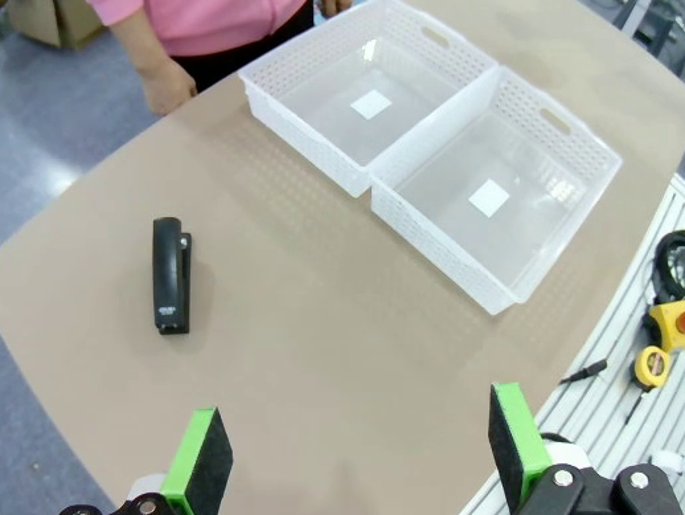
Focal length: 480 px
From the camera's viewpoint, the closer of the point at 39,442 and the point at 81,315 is the point at 81,315.
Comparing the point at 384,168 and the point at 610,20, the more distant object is the point at 610,20.
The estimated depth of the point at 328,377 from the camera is 481 mm.
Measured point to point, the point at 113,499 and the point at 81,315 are 206 mm apart.
